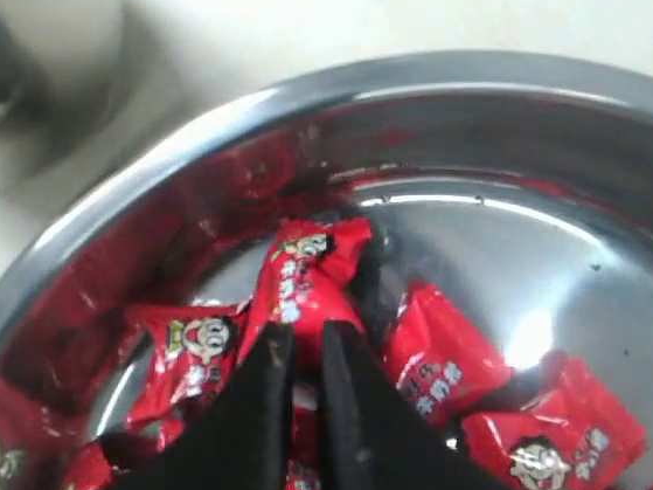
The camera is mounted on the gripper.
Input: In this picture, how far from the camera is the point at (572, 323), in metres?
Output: 0.146 metres
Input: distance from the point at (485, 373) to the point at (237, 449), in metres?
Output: 0.077 metres
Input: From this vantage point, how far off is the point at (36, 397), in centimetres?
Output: 13.1 centimetres
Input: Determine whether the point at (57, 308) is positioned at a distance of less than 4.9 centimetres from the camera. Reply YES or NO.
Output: NO
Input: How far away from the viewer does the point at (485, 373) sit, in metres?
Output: 0.134 metres
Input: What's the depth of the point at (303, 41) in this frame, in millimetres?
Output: 149 millimetres
